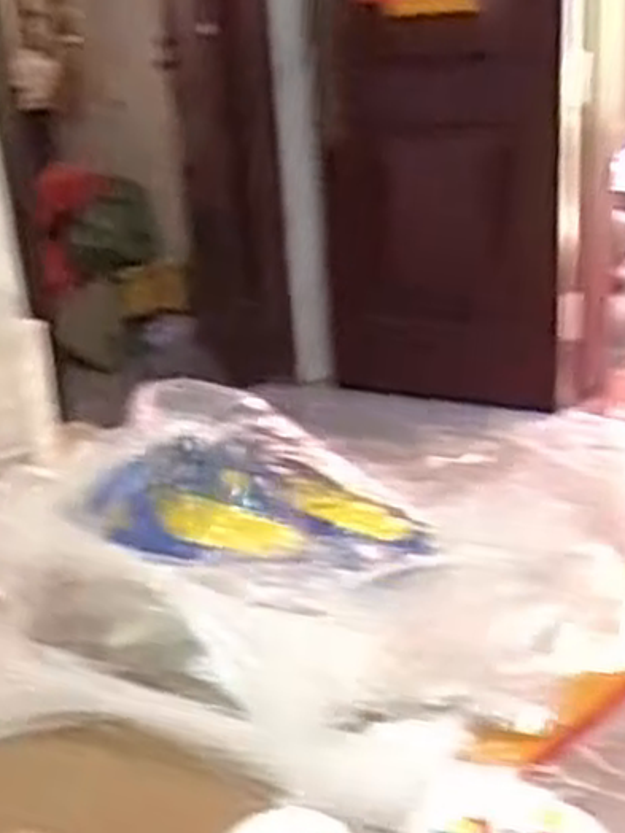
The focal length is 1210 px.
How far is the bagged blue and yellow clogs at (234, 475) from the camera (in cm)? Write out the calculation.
Opposite edges: (97, 477), (434, 550)
True span ≈ 27.4 cm
Span in pixels = √((434 - 97)² + (550 - 477)²) = 345 px
Distance from the camera = focal length × true span / span in pixels = 1210 × 27.4 / 345 = 96.1 cm
